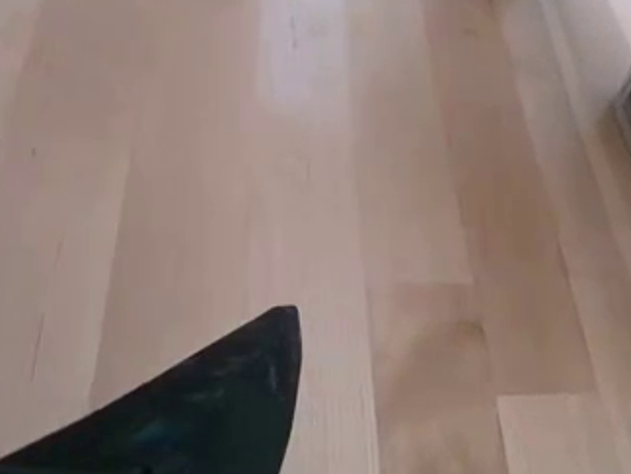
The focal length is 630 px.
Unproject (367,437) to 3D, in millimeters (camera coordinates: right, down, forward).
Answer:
(19, 70, 220)

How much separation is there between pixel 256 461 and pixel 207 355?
0.62 inches

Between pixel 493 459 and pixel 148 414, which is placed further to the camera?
pixel 493 459

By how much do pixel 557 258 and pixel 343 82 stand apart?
136 mm

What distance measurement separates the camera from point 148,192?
0.260 metres

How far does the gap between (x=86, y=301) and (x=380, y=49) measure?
0.647 feet

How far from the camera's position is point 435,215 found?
0.917 feet

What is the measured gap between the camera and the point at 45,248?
24.0 cm

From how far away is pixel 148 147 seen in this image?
0.894ft

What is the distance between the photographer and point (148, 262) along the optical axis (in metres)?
0.244

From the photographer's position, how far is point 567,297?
0.267m

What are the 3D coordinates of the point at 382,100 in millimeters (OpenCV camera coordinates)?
(35, -68, 314)

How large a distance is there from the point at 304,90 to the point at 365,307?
117 millimetres

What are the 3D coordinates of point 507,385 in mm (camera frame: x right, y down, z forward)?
(75, 58, 239)

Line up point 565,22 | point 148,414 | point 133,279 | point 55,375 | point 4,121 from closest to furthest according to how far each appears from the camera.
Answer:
1. point 148,414
2. point 55,375
3. point 133,279
4. point 4,121
5. point 565,22

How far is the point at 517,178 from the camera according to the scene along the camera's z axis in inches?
11.85

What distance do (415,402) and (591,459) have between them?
0.072 meters

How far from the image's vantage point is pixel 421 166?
294 mm

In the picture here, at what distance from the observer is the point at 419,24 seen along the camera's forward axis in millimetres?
355

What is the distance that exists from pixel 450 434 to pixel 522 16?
10.75 inches

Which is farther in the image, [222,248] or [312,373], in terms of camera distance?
[222,248]

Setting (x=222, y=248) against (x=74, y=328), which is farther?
(x=222, y=248)

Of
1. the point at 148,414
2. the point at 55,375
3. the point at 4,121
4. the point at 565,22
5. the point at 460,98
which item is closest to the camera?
the point at 148,414
